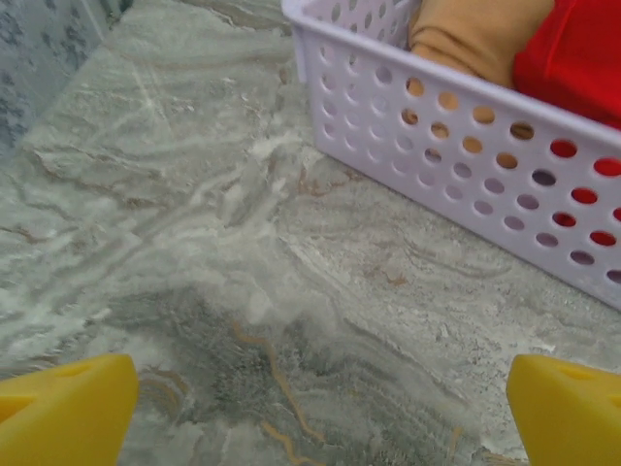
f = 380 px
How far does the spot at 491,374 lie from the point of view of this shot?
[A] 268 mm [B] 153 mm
[B]
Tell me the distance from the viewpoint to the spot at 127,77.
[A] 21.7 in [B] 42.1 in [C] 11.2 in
[C]
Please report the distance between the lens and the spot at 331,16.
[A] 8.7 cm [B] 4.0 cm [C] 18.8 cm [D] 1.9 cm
[C]
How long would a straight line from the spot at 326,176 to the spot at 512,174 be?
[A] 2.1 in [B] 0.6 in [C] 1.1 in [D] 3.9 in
[D]
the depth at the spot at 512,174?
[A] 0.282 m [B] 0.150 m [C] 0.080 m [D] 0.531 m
[B]
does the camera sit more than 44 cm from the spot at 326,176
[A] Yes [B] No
[B]
